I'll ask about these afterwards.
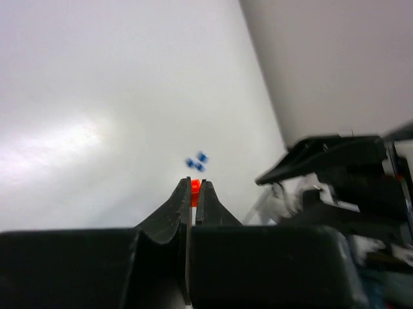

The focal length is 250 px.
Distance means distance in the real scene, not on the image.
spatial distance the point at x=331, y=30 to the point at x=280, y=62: 185 millimeters.
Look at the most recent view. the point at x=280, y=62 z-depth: 897 millimeters.
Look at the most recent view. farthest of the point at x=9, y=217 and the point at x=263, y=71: The point at x=263, y=71.
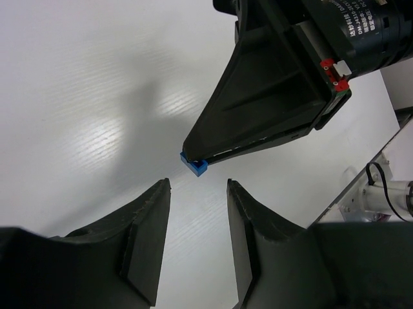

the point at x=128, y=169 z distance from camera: 289 millimeters.
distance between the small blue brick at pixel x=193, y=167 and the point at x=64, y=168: 176 millimeters.
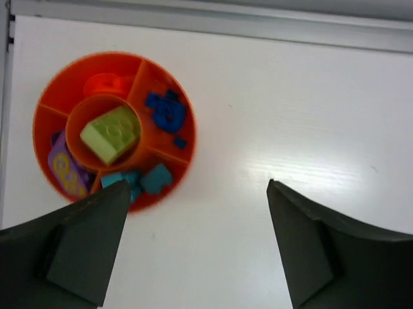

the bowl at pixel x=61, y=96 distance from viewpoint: 239 millimeters.
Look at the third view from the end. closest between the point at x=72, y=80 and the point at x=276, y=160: The point at x=72, y=80.
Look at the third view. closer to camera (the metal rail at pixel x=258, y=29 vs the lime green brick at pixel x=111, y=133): The lime green brick.
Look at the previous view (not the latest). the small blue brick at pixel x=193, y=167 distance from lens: 150 millimeters.
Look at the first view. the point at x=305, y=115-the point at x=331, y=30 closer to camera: The point at x=331, y=30.
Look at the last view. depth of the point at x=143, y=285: 327 millimeters.
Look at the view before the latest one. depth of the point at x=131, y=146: 293 millimeters.
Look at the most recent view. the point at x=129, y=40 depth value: 318 millimeters.
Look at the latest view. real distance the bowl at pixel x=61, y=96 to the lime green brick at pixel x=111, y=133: 77 millimeters.
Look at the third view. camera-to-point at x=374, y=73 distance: 325 millimeters.
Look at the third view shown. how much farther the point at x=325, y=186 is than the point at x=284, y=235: 212 millimeters.
